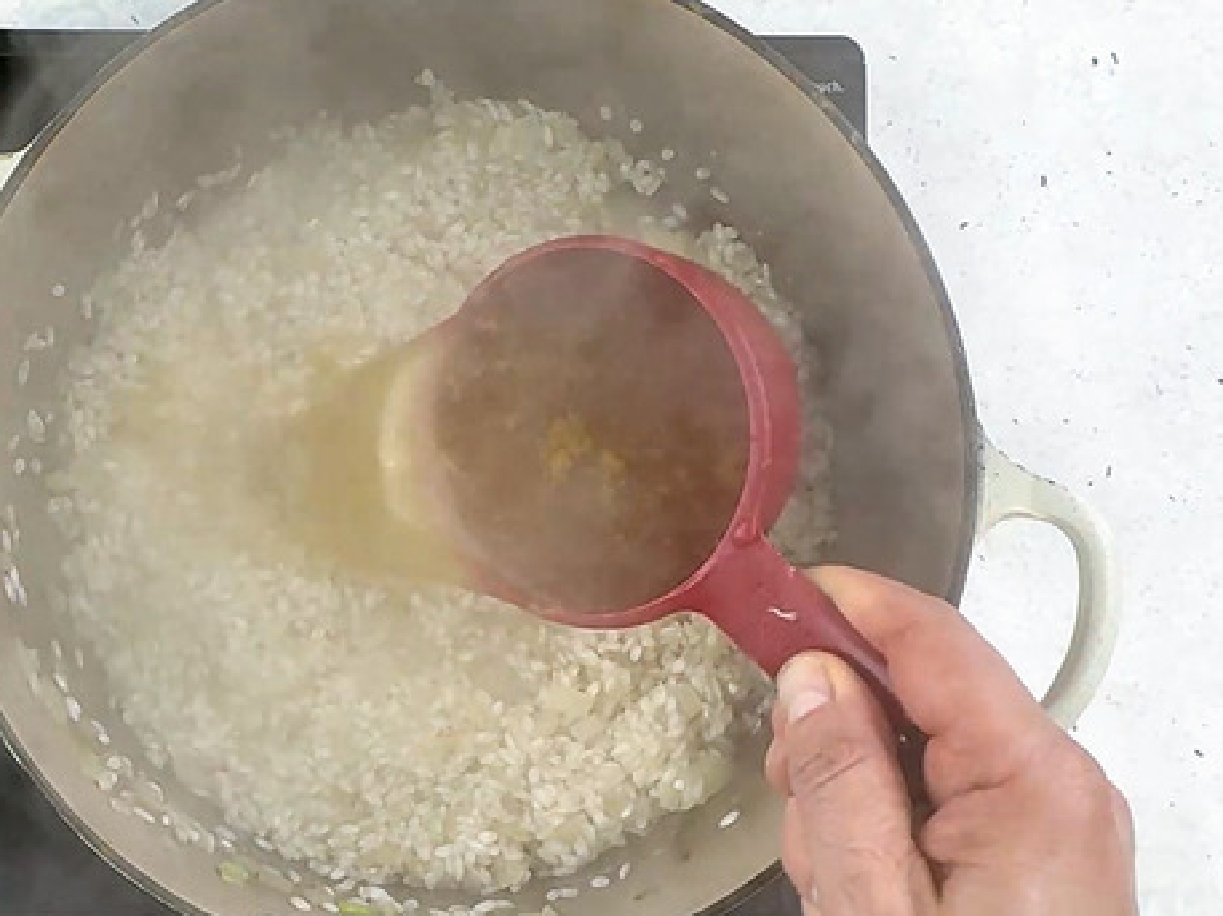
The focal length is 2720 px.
> Give me the range from the camera to the red ladle at (615,449). [millimeters] Number only.
783
> From where the camera stands, is the surface at (984,879) or the surface at (498,639) closer?
surface at (984,879)
> What distance separates the ladle handle at (799,628) from the camera in millimeters? Number only.
677
> i need the depth for the surface at (749,863)
[millimeters] Number only.
728
